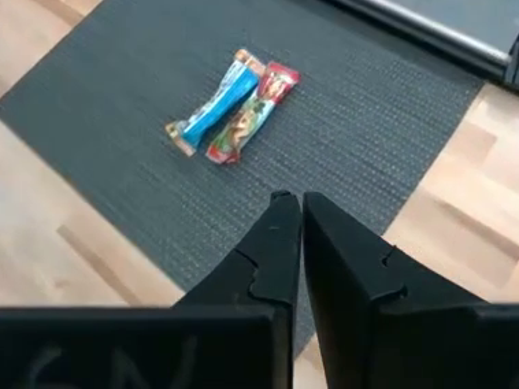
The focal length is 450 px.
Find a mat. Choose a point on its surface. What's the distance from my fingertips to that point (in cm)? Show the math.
Where the fingertips would meet: at (308, 214), depth ≈ 10.9 cm
Mat: at (378, 129), depth ≈ 46.7 cm
Ahead = object depth - fingertip depth = 46.7 - 10.9 = 35.8 cm
Right of the fingertips ≈ 10.8 cm
Down from the fingertips ≈ -2.8 cm
Distance = sqrt(ahead^2 + right^2 + down^2) = sqrt(35.8^2 + 10.8^2 + (-2.8)^2) = 37.5 cm
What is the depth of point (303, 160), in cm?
46.6
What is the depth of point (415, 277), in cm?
6.5
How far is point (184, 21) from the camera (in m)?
0.579
